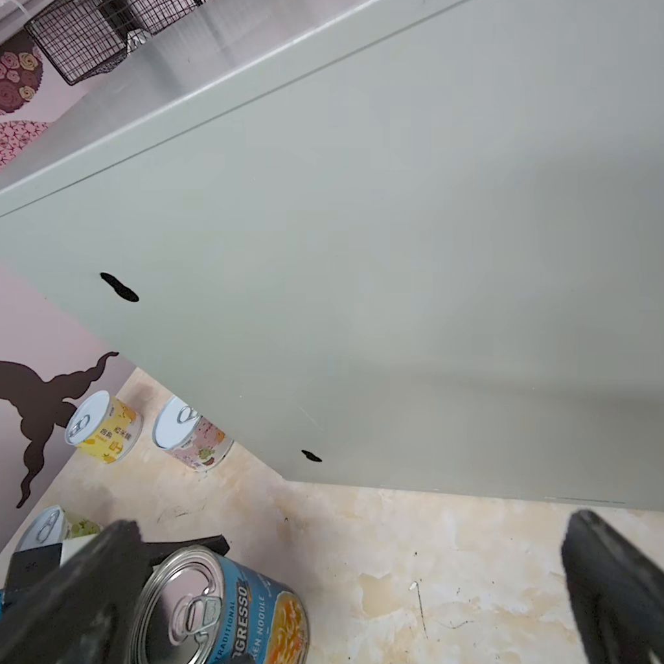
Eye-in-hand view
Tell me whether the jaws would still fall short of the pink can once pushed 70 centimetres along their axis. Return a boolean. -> False
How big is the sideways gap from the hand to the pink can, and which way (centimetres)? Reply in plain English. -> In the left-right direction, the pink can is displaced from the claw by 17.4 centimetres left.
